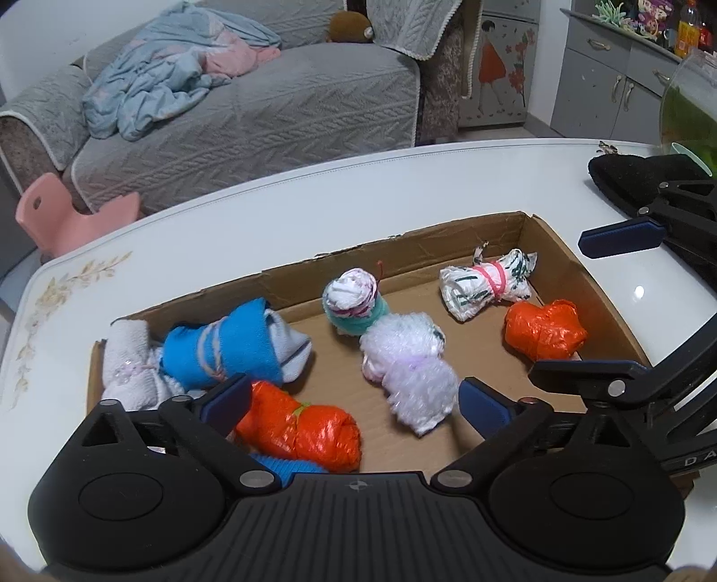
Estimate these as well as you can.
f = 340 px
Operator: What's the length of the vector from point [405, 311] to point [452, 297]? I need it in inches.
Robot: 1.3 inches
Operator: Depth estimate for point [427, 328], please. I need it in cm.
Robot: 18.3 centimeters
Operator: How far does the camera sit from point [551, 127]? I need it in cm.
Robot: 119.7 centimeters
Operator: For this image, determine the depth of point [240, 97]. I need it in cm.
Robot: 80.5 centimeters
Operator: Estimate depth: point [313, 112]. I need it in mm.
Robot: 869 millimeters
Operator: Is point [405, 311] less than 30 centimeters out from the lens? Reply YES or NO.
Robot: YES
